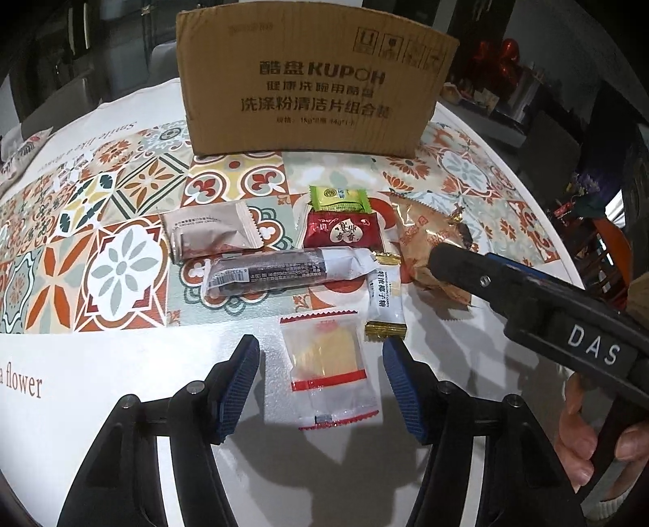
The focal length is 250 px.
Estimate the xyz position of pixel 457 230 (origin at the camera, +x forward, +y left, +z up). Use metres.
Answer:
(0.149, -0.092, 0.030)

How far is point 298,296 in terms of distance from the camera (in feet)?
0.492

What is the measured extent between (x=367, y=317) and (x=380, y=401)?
0.051m

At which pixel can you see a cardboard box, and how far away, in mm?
[312, 85], 161 mm

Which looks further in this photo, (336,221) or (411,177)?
(411,177)

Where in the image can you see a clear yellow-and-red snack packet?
[327, 365]

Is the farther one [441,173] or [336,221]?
[441,173]

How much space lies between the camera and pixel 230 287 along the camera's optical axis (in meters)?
0.134

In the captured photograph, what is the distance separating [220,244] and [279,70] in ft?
0.471

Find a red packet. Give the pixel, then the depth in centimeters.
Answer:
(345, 231), 15.7 centimeters

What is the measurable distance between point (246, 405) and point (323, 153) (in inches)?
8.93

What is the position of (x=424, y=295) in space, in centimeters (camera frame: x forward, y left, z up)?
(16.1, -7.1, -1.4)

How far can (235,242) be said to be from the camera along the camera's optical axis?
0.150 meters

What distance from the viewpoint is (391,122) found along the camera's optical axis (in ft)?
0.658

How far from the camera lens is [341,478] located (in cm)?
10.0

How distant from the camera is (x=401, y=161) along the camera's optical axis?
0.795 feet

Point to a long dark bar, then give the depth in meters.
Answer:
(280, 272), 0.139 meters

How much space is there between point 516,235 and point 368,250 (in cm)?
20.3

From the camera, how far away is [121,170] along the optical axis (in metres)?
0.195

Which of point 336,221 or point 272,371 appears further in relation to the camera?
point 336,221

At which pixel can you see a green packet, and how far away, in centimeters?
[339,199], 17.8 centimeters

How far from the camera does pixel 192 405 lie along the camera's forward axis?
0.065m

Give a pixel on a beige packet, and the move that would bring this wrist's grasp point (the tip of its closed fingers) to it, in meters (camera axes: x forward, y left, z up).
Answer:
[211, 235], offset (0.010, 0.067, 0.059)
